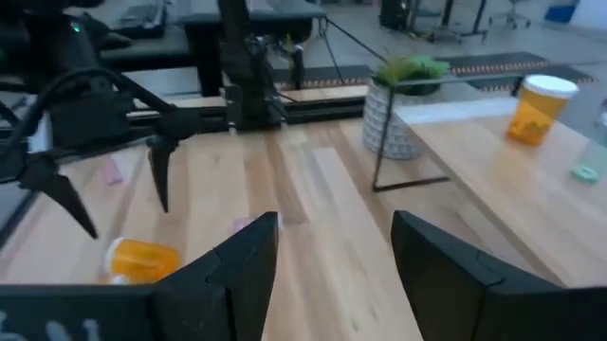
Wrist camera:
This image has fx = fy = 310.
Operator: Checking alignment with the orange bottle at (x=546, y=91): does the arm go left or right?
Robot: Looks like right.
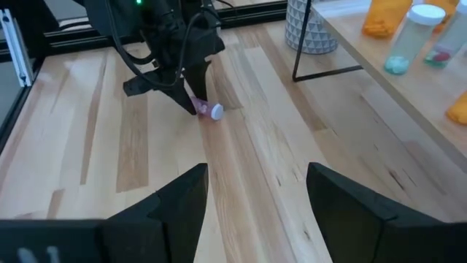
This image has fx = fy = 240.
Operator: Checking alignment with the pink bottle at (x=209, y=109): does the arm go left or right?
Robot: Looks like left.
